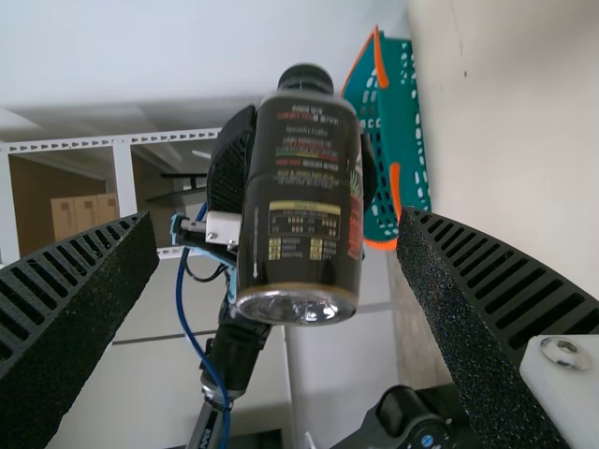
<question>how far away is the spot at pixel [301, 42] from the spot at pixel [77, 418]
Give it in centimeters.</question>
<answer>About 264.3 centimeters.</answer>
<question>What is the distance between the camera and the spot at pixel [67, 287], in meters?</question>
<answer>That's 0.078 meters.</answer>
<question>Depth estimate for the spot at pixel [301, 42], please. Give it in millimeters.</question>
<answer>Somewhere near 875 millimeters.</answer>
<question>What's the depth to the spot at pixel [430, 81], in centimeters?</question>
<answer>About 55.1 centimeters from the camera.</answer>
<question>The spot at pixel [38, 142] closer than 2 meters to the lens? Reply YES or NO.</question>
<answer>YES</answer>
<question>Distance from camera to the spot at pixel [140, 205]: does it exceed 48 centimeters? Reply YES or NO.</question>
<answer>YES</answer>
